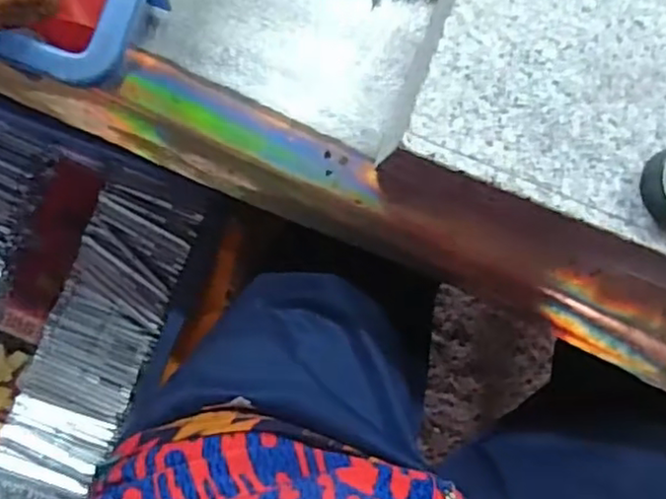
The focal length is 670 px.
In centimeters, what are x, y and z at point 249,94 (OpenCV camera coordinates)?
(-4.9, -9.2, 40.3)

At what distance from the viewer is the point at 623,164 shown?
0.336m

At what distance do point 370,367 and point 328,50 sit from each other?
21.0 centimetres

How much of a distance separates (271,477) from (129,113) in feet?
0.789

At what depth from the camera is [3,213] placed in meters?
0.619

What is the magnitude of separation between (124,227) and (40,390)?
6.47 inches

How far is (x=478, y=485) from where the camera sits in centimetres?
45.9

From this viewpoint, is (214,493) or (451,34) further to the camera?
(214,493)

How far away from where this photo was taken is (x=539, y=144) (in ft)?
1.091

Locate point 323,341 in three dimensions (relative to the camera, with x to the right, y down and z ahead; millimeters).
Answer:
(-6, 64, 455)

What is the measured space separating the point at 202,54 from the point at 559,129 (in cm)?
20.9

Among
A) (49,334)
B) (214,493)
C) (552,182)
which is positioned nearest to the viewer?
(552,182)

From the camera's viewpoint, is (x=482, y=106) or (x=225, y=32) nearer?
(x=482, y=106)

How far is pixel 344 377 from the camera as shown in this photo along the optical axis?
1.481 ft

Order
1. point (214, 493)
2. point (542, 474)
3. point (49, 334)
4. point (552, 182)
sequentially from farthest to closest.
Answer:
point (49, 334) → point (542, 474) → point (214, 493) → point (552, 182)

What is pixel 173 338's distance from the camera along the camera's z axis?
59.5cm

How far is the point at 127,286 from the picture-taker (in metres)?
0.606

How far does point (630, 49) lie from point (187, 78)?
0.809ft

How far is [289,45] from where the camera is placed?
0.407 meters

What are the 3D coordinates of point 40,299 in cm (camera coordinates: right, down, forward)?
(-29.3, 5.1, 68.2)

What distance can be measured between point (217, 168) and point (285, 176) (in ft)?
0.154

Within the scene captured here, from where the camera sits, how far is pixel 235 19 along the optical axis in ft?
1.330

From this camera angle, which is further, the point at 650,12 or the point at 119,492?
the point at 119,492
